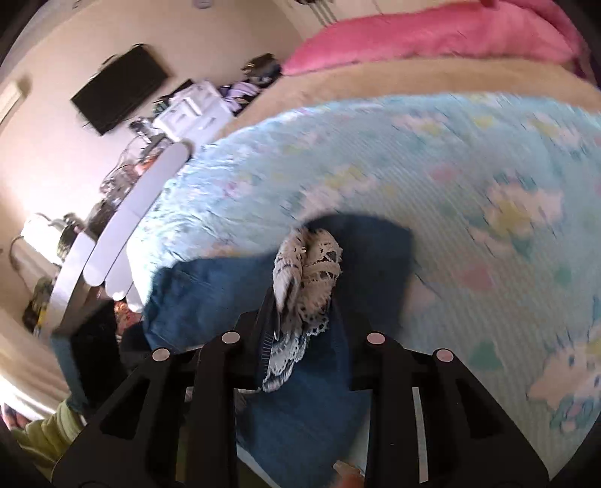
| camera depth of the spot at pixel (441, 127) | 26 centimeters |
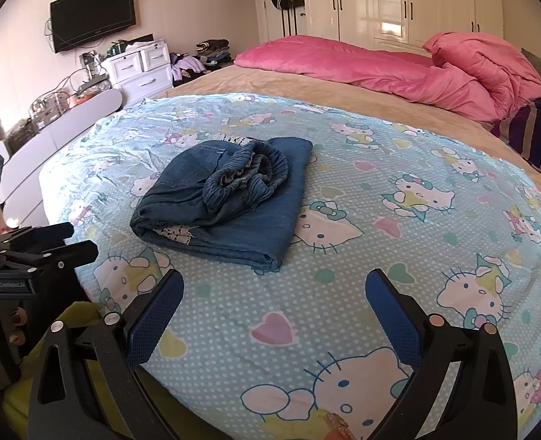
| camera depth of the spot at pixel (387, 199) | 27 centimeters |
